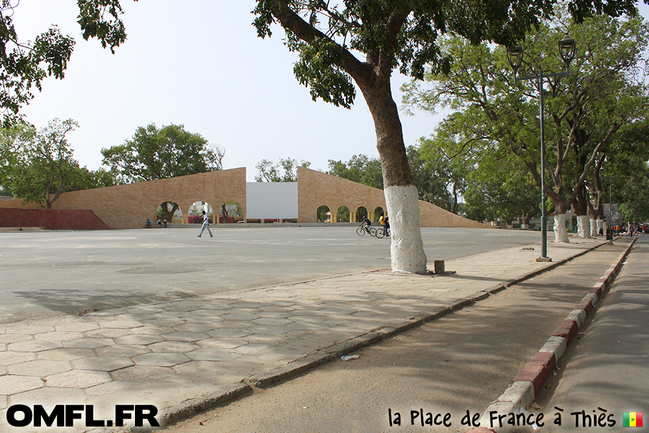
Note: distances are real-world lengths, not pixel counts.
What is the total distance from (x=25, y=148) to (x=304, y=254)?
4710 cm

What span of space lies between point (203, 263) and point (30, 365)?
806 cm

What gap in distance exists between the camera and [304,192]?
59.4 metres

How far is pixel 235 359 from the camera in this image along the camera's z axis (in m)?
4.02

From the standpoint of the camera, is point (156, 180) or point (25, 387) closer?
point (25, 387)

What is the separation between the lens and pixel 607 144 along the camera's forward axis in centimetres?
2631

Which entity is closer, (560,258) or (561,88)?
(560,258)

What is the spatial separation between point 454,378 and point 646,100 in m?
25.6

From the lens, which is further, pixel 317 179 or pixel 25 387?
pixel 317 179

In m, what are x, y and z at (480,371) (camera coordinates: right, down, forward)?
(1.29, 1.28, 3.97)

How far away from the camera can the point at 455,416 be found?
311 centimetres

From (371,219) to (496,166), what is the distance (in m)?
36.7

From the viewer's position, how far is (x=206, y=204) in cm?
5294

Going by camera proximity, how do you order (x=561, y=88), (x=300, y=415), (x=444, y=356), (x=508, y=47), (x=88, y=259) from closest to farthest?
(x=300, y=415)
(x=444, y=356)
(x=508, y=47)
(x=88, y=259)
(x=561, y=88)

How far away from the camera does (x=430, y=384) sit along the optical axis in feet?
11.9

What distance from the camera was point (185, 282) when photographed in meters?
8.36

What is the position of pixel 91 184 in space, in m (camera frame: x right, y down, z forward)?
(-27.75, -3.79, 57.28)

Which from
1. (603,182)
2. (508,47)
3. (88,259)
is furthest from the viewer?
(603,182)

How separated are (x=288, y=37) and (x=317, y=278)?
5.27m

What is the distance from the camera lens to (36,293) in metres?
7.04

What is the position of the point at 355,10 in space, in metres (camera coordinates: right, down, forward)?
(0.51, -3.31, 7.73)

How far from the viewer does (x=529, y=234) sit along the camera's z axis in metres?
37.7

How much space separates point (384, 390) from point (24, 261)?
11.7 metres
